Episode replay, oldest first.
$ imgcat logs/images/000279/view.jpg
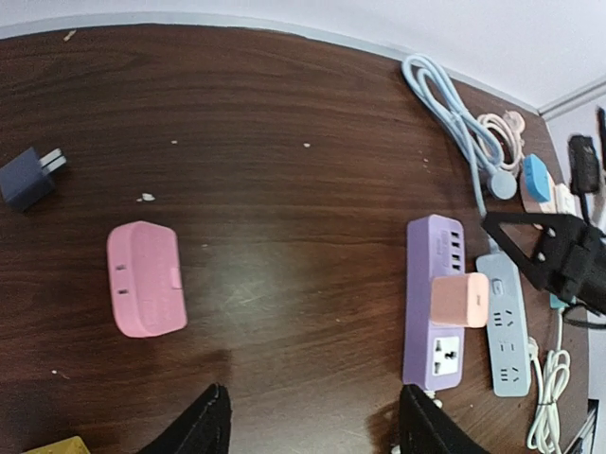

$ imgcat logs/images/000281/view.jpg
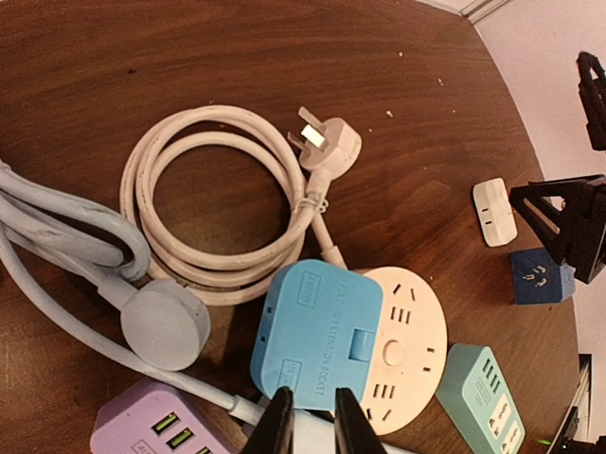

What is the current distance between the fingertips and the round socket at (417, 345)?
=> 4.2 inches
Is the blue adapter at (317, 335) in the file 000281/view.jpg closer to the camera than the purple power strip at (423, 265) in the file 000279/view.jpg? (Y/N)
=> Y
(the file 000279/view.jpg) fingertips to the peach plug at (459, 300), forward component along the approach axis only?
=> 4.8 inches
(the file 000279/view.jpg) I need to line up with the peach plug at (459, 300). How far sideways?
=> Right 4.4 inches
